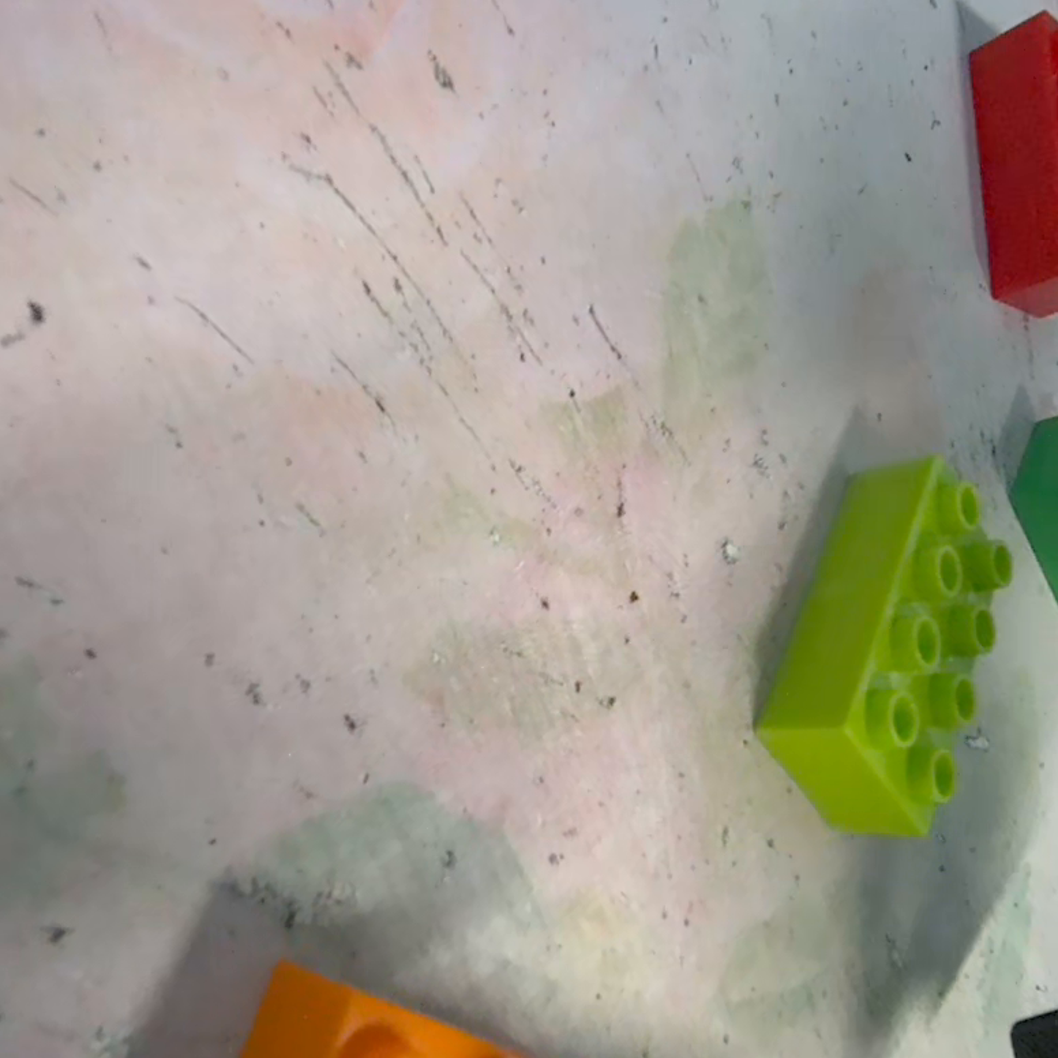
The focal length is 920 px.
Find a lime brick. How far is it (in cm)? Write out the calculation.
Position in the image: (874, 694)
Opposite edges: (831, 822), (960, 481)
Size in the image = sqrt((960 - 831)^2 + (822 - 481)^2) = 365 px
Physical size: about 6.6 cm
Distance from the camera = focal length * physical size / size in the image = 920 * 6.6 / 365 = 16.6 cm
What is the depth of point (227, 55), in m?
0.111
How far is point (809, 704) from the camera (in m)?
0.161
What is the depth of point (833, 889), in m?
0.176
